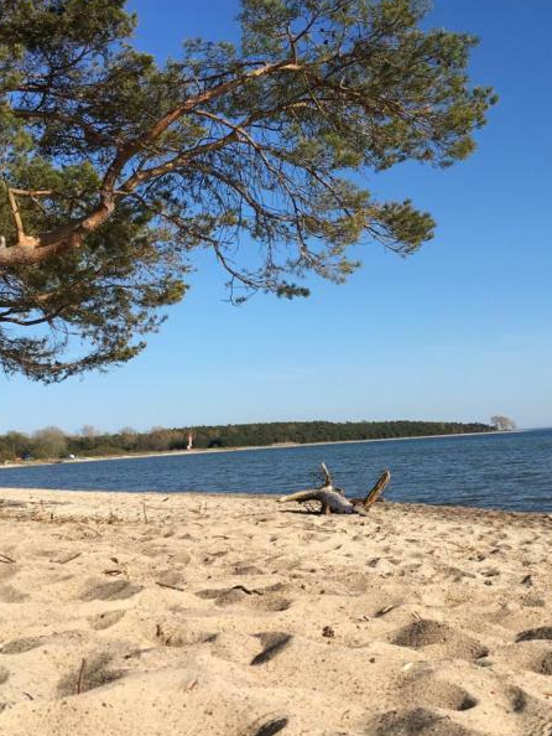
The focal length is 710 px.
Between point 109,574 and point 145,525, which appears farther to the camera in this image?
point 145,525

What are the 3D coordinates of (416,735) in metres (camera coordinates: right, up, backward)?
(0.42, -1.08, -2.09)

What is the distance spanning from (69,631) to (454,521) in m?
9.28

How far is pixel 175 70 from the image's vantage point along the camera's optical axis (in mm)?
8156

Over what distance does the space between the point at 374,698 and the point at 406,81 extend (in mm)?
7221

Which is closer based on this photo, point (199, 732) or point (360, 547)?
point (199, 732)

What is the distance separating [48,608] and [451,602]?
2.23 m

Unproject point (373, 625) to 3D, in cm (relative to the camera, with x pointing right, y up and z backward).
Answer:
(47, -124, -343)

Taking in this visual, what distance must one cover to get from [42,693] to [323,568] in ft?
10.9

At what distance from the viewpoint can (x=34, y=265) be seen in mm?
9784

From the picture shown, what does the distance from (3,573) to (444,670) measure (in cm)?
287

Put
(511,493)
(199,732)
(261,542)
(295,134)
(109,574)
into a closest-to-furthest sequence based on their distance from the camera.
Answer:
(199,732) → (109,574) → (261,542) → (295,134) → (511,493)

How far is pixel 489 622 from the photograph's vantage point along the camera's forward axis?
3.64 m

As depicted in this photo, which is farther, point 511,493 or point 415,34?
point 511,493

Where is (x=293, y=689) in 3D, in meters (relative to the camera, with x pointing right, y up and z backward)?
(0.07, -1.11, -2.48)

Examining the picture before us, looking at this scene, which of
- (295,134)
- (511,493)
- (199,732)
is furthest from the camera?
(511,493)

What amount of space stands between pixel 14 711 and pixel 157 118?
7.59 metres

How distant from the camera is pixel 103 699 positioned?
2277 millimetres

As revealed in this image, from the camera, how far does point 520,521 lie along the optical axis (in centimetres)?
1159

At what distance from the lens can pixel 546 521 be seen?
11531 millimetres

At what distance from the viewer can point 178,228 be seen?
10010mm

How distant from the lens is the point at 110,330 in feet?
35.9

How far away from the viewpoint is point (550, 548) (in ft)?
25.1
